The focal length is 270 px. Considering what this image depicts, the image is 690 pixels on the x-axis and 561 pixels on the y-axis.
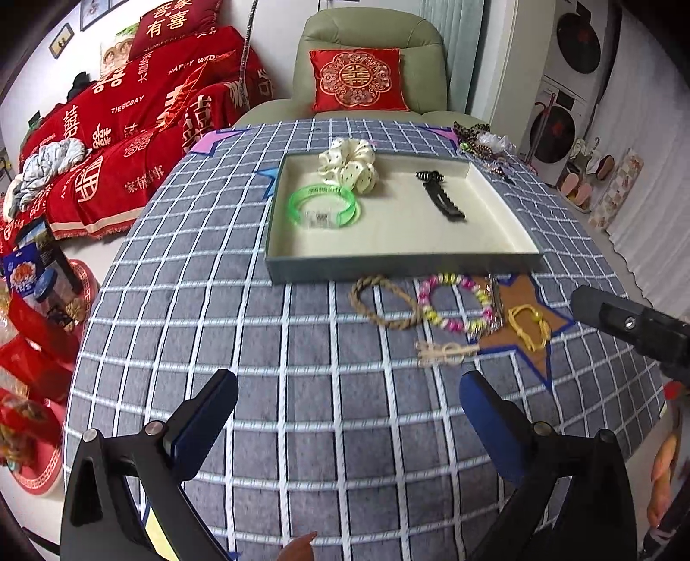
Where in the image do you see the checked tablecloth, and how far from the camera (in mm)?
[216,302], 220 mm

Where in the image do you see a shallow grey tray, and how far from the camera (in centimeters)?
(401,262), 22.4 centimeters

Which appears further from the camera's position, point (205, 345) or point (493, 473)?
point (205, 345)

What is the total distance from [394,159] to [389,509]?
402 mm

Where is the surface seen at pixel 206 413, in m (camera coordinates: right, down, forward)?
(-0.049, 0.041, 0.076)

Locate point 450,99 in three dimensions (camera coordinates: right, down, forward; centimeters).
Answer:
(53.9, -103.0, 104.0)

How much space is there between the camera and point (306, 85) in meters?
0.951

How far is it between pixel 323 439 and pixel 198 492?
10.4cm

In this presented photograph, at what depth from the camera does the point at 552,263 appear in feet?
0.898

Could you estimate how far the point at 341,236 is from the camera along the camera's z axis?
0.887 feet

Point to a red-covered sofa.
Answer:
[130,143]

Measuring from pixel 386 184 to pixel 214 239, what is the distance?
23.2cm

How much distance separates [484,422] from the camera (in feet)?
0.262

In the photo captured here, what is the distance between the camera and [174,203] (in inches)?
12.43

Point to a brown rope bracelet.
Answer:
[384, 302]

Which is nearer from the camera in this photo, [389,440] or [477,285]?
[389,440]

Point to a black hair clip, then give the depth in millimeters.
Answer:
(441, 195), 319 millimeters

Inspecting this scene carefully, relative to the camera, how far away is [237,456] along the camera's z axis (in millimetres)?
148

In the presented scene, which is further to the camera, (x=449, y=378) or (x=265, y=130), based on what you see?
(x=265, y=130)

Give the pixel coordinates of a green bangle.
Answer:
[324, 206]

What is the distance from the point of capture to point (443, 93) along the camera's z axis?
99.6 cm

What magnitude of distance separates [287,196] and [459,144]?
0.409 m

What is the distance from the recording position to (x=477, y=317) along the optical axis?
22.3 centimetres
